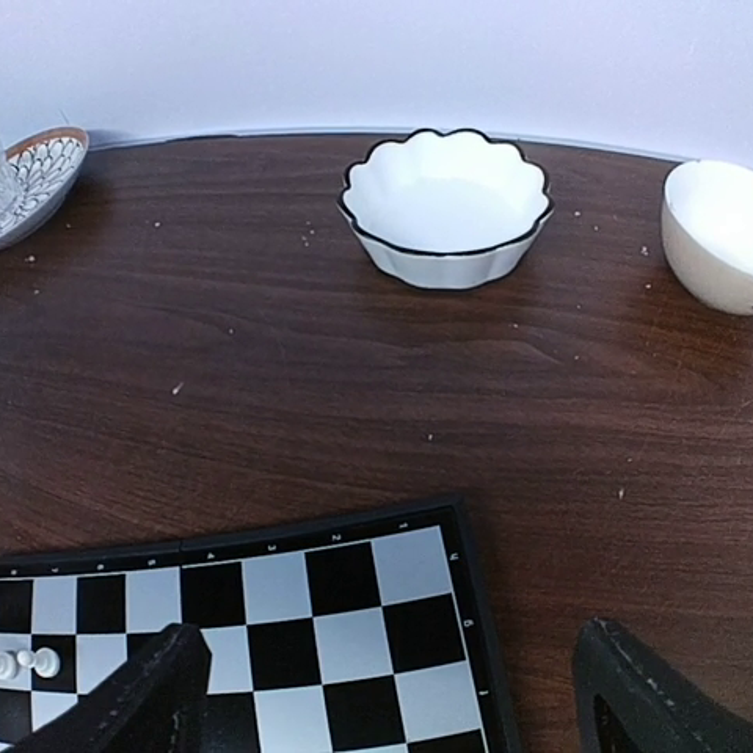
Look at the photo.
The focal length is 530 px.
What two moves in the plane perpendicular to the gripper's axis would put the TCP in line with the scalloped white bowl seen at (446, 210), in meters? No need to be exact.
0.04 m right; 0.05 m up
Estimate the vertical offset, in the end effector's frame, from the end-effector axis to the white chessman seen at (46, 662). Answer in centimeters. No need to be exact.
13 cm down
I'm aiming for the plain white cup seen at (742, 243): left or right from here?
Right
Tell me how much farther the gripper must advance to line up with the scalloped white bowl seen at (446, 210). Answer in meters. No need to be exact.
Approx. 0.32 m
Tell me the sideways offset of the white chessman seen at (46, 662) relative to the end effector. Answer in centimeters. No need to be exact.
17 cm left
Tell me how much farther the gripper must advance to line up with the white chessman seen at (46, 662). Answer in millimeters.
Approx. 66 mm
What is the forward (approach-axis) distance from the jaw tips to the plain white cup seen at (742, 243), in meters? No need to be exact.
Approx. 0.26 m
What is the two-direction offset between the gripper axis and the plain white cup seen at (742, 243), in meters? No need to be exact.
0.26 m right; 0.05 m up
